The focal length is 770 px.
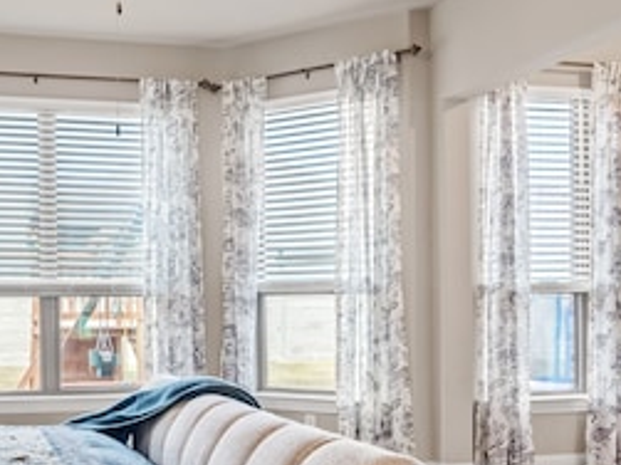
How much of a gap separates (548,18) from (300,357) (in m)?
2.46

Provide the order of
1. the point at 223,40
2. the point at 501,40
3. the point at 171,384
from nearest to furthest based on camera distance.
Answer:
the point at 171,384
the point at 501,40
the point at 223,40

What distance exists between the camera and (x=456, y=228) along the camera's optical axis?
5.11m

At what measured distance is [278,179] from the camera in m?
5.36

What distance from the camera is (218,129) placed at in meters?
5.35

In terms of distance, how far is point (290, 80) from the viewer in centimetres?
536

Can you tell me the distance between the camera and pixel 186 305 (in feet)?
16.4

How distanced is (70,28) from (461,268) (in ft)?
9.56

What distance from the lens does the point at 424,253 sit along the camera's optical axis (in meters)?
5.11

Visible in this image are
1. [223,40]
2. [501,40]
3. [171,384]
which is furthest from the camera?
[223,40]

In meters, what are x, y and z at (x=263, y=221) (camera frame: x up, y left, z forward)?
(0.07, 0.34, 5.33)

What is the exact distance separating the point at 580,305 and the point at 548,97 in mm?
1412

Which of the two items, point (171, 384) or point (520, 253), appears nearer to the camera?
point (171, 384)

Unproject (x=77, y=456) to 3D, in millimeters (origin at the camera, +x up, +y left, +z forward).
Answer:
(-625, 644, 2016)

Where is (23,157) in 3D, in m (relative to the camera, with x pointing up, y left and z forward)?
(0.51, 1.91, 4.89)

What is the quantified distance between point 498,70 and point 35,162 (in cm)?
283

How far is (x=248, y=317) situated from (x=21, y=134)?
1.95m

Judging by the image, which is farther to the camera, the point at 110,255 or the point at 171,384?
the point at 110,255

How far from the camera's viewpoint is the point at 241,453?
1765mm

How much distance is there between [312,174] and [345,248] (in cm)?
58

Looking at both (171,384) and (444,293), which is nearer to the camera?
(171,384)

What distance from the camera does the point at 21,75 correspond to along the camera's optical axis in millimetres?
4873

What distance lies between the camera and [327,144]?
5309 mm
